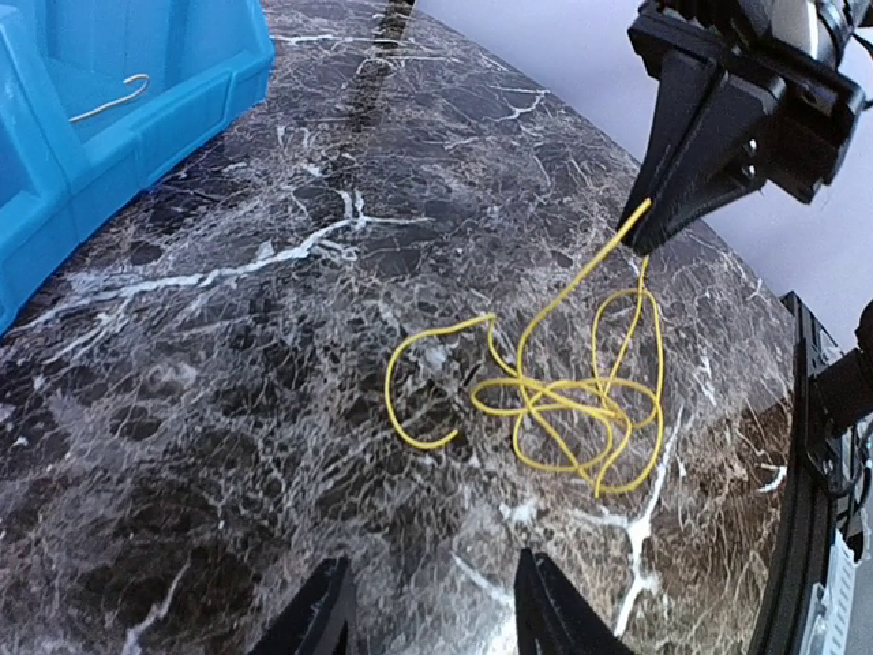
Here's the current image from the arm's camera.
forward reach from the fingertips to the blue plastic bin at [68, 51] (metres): 0.232
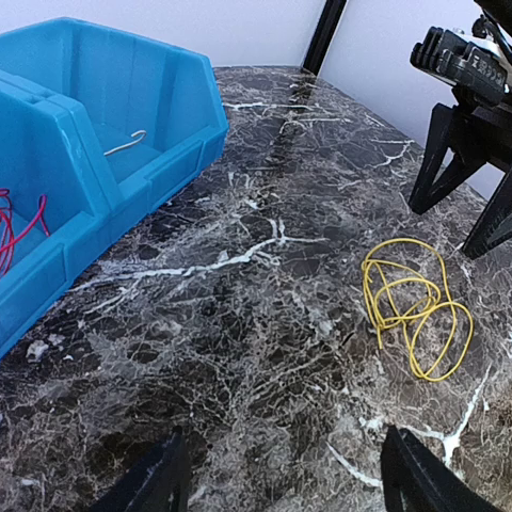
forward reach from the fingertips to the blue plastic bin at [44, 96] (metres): 0.138
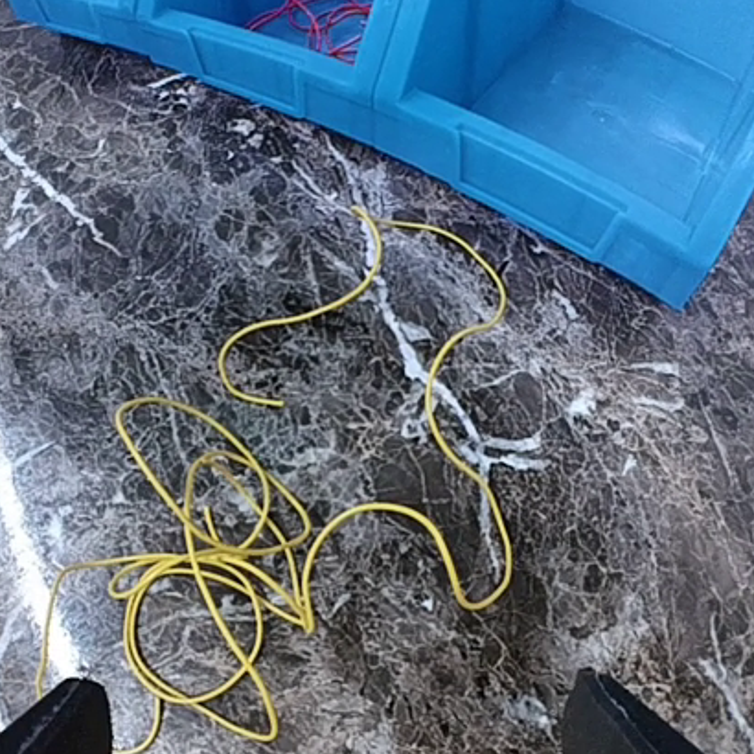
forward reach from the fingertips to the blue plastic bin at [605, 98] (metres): 0.291
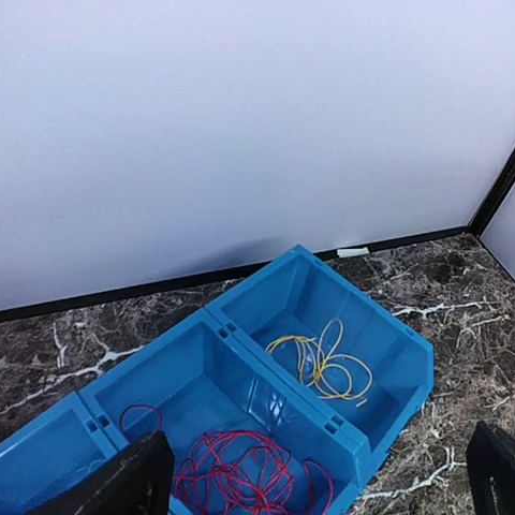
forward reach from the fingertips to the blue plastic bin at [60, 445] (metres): 0.099
